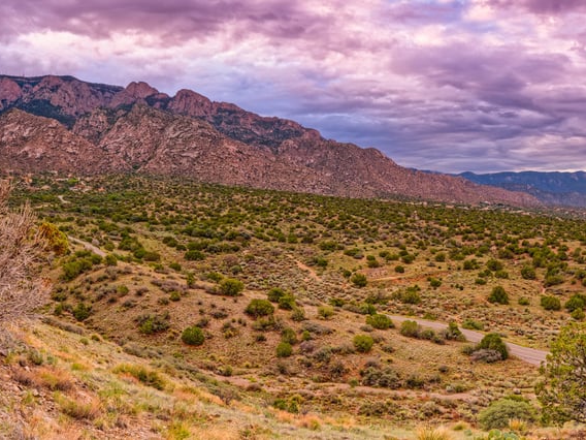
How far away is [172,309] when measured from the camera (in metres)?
29.9

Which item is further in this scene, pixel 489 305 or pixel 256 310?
pixel 489 305

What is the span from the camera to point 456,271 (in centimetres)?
4743

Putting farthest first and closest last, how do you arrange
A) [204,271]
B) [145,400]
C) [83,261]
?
[204,271] > [83,261] > [145,400]

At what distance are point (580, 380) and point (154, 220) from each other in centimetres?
5518

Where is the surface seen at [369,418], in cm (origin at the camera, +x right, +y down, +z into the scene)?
(263, 697, 1861)

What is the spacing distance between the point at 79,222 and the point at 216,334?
35.2m

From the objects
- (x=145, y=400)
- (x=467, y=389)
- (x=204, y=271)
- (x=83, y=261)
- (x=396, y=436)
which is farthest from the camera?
(x=204, y=271)

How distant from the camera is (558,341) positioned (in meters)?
13.1

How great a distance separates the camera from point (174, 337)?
2739 cm

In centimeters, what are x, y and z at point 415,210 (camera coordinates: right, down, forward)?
(1815, -147, 8058)

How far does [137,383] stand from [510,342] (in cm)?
2348

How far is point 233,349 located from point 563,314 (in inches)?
963

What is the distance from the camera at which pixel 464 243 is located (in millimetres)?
56943

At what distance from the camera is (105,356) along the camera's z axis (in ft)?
59.5

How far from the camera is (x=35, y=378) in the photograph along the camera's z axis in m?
9.25

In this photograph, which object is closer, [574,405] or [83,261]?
[574,405]

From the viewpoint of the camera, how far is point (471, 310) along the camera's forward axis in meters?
38.6

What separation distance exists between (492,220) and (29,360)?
72268 millimetres

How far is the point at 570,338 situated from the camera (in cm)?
1304

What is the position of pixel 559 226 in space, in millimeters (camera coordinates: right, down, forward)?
(33810, 868, 69618)

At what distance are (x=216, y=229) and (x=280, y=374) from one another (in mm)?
35457

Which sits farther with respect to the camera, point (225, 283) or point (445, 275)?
point (445, 275)
